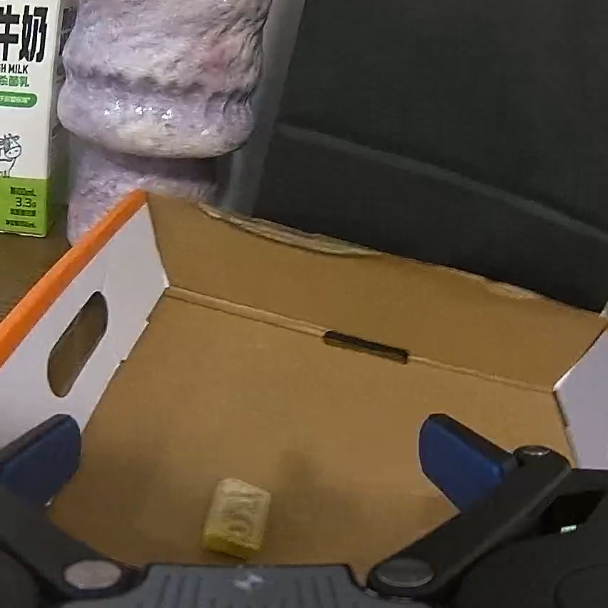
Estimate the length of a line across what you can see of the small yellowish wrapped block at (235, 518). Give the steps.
Real span ≈ 2.4 cm
Edges: (207, 511), (266, 526)
Span in the image = √((266 − 207)² + (526 − 511)²) = 61 px
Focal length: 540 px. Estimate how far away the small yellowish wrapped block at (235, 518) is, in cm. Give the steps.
Depth = focal length × real span / span in the image = 540 × 2.4 / 61 = 21.2 cm
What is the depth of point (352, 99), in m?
0.288
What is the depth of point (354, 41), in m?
0.272
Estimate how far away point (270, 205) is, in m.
0.321
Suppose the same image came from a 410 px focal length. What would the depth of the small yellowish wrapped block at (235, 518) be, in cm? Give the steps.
Depth = focal length × real span / span in the image = 410 × 2.4 / 61 = 16.1 cm
